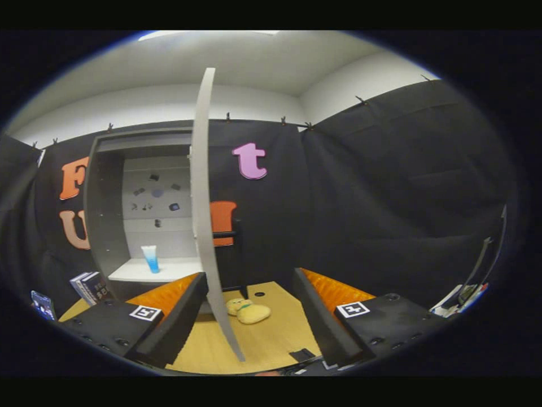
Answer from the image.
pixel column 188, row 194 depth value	0.854 m.
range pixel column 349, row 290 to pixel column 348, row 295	0.008 m.
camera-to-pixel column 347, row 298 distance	0.092 m.
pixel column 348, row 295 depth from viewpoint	0.095 m.
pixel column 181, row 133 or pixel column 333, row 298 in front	Pixel column 333, row 298.
